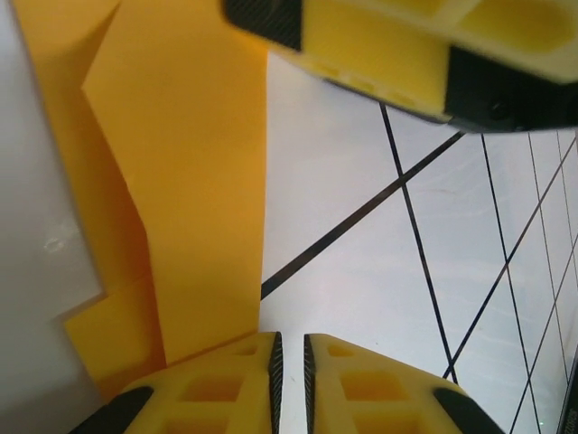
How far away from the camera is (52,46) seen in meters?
0.07

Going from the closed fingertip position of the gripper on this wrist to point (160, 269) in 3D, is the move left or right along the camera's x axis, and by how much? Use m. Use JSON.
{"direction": "left", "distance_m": 0.030}

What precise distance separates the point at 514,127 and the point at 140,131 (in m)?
0.09

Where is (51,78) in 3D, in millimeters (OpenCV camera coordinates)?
(-44, -27, 67)

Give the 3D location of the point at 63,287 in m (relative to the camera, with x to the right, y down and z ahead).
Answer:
(-0.043, 0.013, 0.068)

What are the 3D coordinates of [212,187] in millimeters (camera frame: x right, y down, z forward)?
(-18, -8, 88)

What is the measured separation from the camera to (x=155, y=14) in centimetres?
7.8

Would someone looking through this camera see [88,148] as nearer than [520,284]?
Yes

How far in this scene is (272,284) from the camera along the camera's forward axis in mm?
102

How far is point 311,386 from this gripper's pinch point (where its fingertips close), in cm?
1.4

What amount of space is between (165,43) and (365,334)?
0.11 meters

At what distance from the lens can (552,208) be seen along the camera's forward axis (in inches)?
13.04

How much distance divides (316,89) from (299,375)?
0.297ft

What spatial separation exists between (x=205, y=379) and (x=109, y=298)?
0.03 meters

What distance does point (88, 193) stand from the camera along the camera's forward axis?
0.07m

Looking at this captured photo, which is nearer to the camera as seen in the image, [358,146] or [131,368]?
[131,368]

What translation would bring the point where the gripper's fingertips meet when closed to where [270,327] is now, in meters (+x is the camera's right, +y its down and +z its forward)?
(-0.006, -0.003, 0.008)

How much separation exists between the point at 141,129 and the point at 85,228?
2.3cm

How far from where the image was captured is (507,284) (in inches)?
9.43

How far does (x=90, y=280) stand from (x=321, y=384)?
4.9cm

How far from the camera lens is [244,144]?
0.308 feet

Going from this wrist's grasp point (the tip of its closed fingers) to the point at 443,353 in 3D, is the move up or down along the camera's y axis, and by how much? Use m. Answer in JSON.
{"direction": "down", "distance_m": 0.031}

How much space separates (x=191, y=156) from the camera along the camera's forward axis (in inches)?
3.28

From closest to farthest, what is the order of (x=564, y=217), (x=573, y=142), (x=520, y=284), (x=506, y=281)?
1. (x=506, y=281)
2. (x=520, y=284)
3. (x=564, y=217)
4. (x=573, y=142)

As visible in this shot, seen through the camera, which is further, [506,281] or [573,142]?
[573,142]

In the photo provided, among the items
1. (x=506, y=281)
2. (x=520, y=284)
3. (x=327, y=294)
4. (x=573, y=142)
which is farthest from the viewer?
(x=573, y=142)

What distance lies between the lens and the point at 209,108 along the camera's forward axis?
3.40 inches
